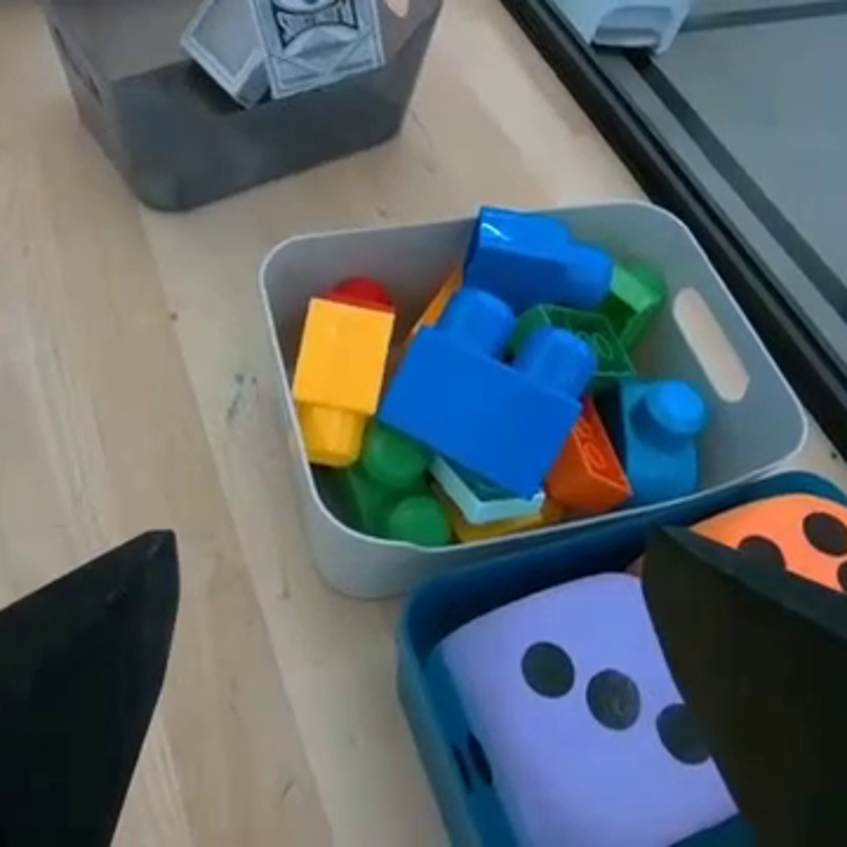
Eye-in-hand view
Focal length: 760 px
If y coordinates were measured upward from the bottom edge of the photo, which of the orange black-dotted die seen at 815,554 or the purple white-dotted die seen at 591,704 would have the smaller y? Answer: the purple white-dotted die
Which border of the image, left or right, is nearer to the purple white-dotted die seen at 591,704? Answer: right
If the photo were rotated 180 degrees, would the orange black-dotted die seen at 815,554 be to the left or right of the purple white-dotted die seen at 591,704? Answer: left
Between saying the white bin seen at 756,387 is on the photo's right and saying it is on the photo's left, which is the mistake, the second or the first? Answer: the second
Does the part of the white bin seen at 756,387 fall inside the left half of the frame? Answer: no
